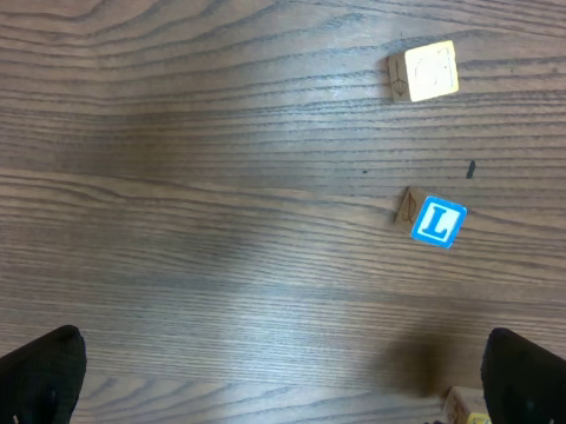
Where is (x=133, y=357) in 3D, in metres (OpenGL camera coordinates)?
(-0.117, -0.114, -0.298)

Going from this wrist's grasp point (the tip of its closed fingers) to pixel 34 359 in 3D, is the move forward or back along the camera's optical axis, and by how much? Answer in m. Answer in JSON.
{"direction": "back", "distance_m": 0.020}

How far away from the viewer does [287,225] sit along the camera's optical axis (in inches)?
10.94

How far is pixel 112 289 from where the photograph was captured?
28.1 centimetres

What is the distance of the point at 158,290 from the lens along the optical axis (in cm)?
28.4

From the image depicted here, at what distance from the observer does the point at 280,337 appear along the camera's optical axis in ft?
0.991

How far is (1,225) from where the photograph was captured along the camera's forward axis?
26.3 cm

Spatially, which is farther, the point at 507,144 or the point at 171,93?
the point at 507,144

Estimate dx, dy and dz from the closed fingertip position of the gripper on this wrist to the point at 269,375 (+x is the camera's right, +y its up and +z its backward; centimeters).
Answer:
(-0.9, -9.9, -21.5)

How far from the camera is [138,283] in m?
0.281

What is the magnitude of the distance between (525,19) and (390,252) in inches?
7.09

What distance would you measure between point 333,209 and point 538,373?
0.206 m

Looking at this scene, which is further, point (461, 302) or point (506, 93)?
point (461, 302)

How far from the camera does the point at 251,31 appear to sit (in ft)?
0.793

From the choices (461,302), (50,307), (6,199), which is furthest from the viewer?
(461,302)

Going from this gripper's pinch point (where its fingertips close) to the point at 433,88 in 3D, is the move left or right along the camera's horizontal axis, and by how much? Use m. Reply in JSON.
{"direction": "right", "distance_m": 0.092}

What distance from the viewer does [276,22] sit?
0.242 metres

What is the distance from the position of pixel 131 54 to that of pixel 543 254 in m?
0.333

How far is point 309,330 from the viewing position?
0.991ft

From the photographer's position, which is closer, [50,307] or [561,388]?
[561,388]

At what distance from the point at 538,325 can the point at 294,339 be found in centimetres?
20.3

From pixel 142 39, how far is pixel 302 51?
3.99 inches

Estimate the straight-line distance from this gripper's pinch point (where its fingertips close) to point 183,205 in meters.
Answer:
0.190

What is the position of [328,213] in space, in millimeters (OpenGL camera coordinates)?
(33, -1, -278)

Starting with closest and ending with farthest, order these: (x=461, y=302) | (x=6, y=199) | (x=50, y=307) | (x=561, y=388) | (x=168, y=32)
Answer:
(x=561, y=388) < (x=168, y=32) < (x=6, y=199) < (x=50, y=307) < (x=461, y=302)

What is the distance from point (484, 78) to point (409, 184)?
0.086 m

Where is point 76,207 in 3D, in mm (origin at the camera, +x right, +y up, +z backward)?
(-144, 3, -264)
